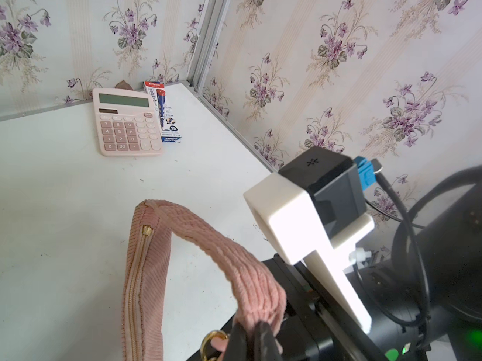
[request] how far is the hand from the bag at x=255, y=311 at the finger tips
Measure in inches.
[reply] 0.4 inches
